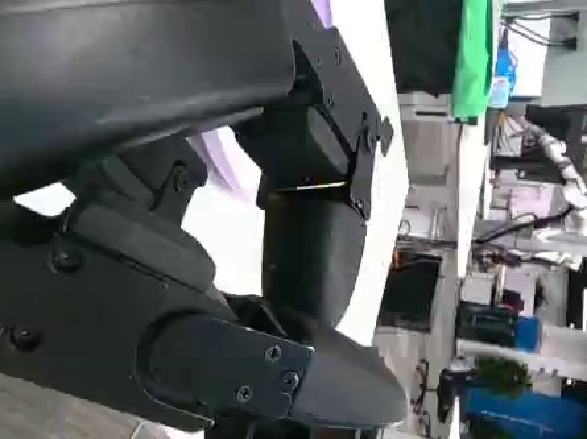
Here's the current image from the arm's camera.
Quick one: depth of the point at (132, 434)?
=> 1.55 m
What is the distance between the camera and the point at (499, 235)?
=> 2.59 m
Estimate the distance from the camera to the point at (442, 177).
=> 1.47 m
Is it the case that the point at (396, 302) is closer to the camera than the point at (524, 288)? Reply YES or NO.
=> YES
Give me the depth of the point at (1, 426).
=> 1.14 m
